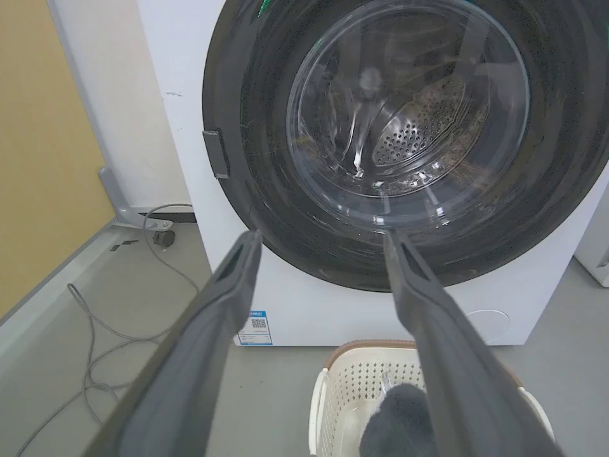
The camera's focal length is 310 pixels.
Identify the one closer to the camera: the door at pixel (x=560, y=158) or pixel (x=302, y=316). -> the door at pixel (x=560, y=158)
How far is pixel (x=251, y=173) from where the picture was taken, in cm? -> 41.2 centimetres
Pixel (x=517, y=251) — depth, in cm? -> 41.6 centimetres
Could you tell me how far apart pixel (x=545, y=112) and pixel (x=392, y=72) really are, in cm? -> 18.7 centimetres
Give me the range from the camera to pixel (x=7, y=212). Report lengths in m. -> 0.749 metres
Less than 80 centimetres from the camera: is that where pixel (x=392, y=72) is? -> yes
